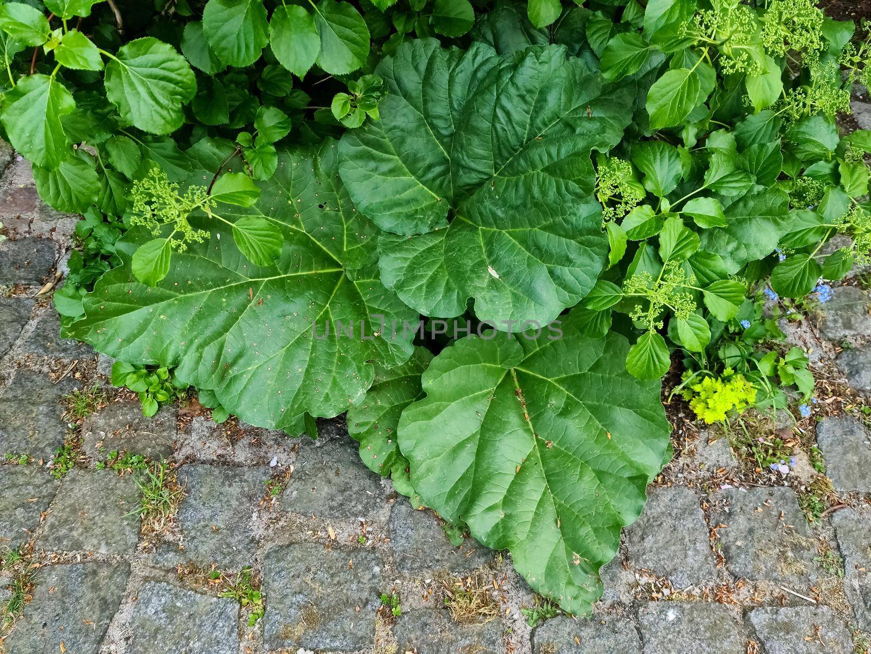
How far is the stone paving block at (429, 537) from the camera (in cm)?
206.6
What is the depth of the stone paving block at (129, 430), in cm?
224.8
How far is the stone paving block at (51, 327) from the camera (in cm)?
240.4
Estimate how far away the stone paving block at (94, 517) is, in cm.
205.9
